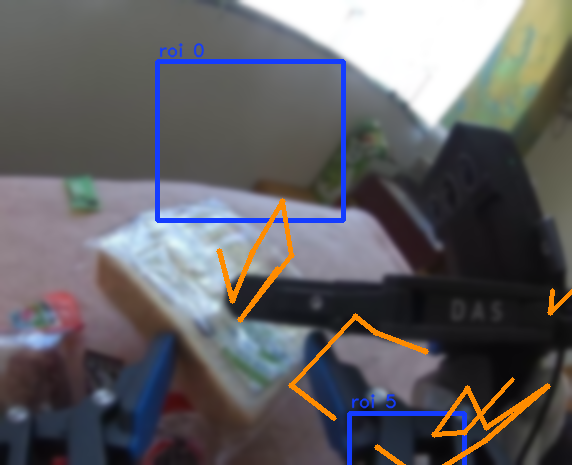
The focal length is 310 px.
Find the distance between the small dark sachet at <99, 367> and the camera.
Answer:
approximately 11.0 cm
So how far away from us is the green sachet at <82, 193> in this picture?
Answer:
approximately 20.4 cm
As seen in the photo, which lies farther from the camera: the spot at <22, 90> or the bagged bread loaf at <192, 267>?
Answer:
the spot at <22, 90>
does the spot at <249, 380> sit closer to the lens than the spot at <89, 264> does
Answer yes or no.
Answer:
yes
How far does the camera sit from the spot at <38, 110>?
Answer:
approximately 39.6 cm
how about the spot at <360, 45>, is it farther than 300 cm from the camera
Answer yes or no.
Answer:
no
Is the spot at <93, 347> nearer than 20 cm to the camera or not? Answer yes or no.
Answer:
yes
